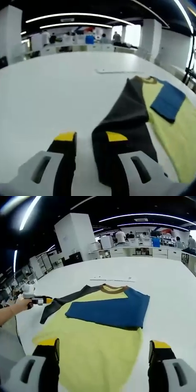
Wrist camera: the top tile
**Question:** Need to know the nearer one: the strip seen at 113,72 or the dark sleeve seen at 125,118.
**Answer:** the dark sleeve

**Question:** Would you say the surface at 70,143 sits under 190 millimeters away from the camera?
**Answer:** yep

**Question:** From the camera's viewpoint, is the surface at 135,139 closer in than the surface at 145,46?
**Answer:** yep

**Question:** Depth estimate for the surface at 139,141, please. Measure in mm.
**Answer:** 123 millimeters

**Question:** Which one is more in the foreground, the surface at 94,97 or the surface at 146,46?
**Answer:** the surface at 94,97

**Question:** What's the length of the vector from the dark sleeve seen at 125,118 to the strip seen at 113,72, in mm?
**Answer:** 266 millimeters

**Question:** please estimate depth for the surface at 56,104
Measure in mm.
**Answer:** 184 millimeters

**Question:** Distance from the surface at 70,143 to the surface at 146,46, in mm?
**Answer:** 4677 millimeters

